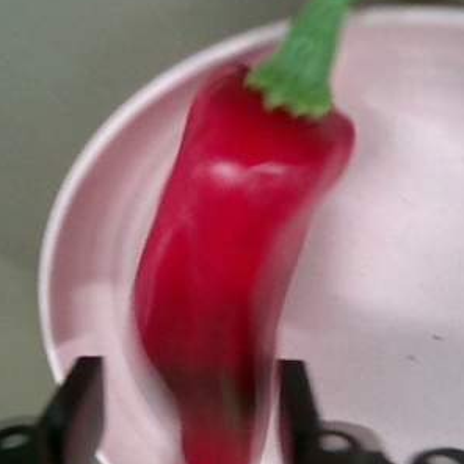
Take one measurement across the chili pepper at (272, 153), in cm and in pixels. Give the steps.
Real size ≈ 3.4 cm
Endpoints: (187, 119), (337, 179)
Size in pixels = √((337 - 187)² + (179 - 119)²) = 162 px
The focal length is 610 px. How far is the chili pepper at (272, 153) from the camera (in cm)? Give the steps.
Depth = focal length · real size / size in pixels = 610 · 3.4 / 162 = 12.8 cm
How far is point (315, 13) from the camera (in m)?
0.121
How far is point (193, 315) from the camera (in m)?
0.136
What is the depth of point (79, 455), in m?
0.135
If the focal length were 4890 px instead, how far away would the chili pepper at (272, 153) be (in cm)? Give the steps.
Depth = focal length · real size / size in pixels = 4890 · 3.4 / 162 = 102.6 cm
